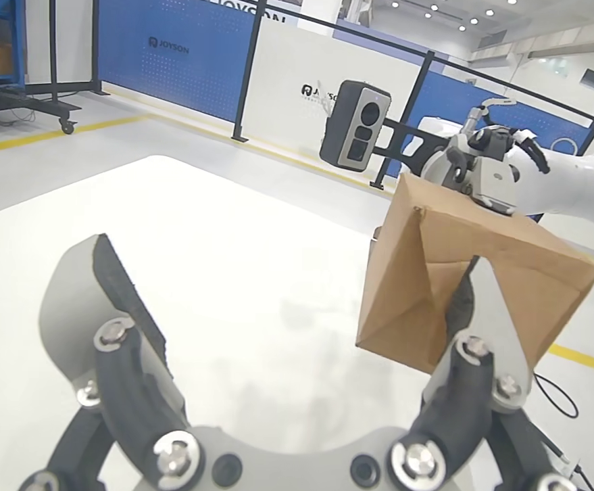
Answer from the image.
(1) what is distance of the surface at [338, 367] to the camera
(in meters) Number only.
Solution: 0.36
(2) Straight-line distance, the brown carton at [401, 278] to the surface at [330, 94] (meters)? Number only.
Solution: 2.93
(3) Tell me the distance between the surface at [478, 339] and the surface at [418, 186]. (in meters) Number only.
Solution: 0.11
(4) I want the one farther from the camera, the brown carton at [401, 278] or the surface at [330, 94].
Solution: surface at [330, 94]
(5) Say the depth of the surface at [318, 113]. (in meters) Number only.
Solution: 2.86
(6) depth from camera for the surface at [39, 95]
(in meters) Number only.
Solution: 2.53
